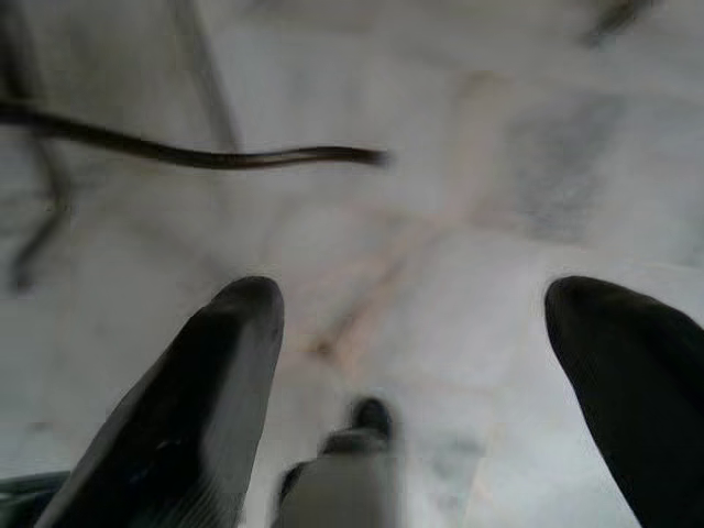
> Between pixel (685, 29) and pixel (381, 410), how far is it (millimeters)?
862mm
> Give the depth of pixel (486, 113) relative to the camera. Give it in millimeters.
765mm
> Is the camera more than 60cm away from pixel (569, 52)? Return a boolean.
true
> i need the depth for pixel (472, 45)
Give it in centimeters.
81.8cm
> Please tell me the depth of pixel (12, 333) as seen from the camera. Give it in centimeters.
80.9cm
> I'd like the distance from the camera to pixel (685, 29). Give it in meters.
0.790m
